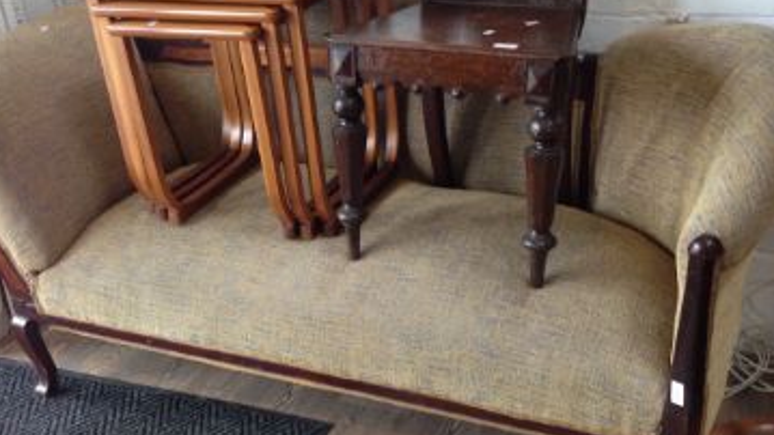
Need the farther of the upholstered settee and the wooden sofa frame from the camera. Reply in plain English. Probably the upholstered settee.
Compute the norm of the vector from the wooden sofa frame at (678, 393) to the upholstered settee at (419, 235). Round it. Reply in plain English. Estimated: 0.6m.
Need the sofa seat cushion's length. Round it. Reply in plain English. close to 1.2m
